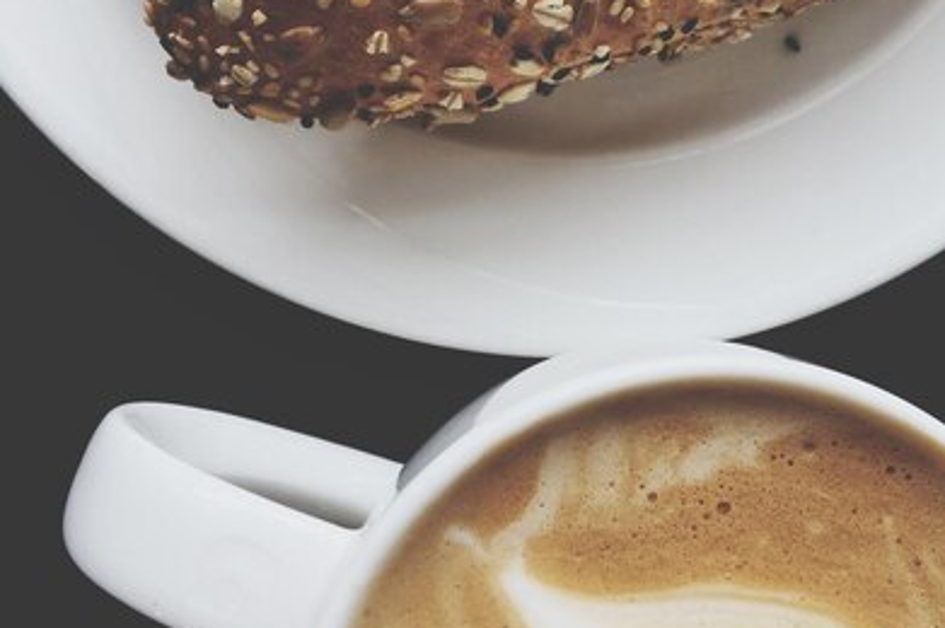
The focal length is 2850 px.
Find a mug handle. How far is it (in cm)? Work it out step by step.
Position in the image: (221, 522)
Edges: (71, 493), (346, 549)
Size in the image = sqrt((346 - 71)^2 + (549 - 493)^2) = 281 px
Physical size ≈ 3.2 cm
Distance = focal length * physical size / size in the image = 2850 * 3.2 / 281 = 32.5 cm
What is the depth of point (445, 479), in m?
0.330
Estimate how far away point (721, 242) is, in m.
0.392
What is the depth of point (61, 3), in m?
0.382
